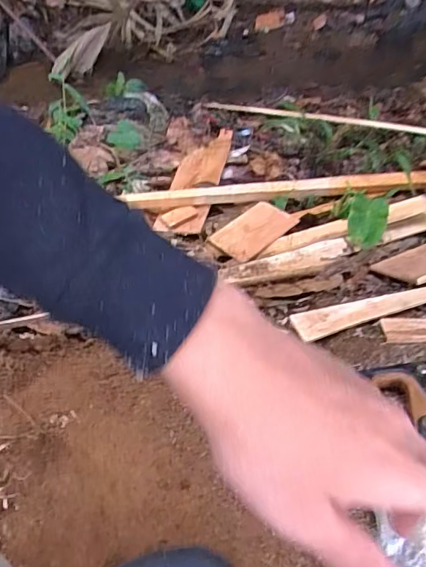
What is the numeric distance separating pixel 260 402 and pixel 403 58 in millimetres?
2008

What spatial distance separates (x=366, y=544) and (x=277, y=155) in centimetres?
113.6

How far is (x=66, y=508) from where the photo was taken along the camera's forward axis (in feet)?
1.73

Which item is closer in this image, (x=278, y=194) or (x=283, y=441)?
(x=283, y=441)

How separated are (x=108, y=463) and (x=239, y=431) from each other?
15.48 inches

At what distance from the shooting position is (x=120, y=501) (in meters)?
0.53

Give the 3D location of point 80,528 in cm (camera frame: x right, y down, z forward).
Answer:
(-13.6, 25.1, 51.7)

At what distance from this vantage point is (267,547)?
0.49 meters

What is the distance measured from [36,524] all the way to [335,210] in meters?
0.78

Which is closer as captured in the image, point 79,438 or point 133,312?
point 133,312

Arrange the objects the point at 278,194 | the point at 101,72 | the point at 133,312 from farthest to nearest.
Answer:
the point at 101,72 → the point at 278,194 → the point at 133,312

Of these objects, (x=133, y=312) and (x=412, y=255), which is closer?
(x=133, y=312)

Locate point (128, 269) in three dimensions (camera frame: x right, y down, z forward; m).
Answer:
(-0.032, -0.005, 0.193)

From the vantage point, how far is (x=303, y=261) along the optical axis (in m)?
0.92

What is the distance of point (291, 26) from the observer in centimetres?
205.8

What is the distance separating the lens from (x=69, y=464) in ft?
1.80

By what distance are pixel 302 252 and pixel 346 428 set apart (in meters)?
0.73

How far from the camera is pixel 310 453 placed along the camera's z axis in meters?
0.21

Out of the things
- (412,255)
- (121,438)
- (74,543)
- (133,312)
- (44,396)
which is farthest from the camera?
(412,255)

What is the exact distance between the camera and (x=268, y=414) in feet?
0.67

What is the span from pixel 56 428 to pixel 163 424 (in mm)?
124

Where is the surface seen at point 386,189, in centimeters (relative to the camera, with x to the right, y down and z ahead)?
(37.7, -20.4, 110.0)

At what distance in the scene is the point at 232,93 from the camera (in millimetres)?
1856
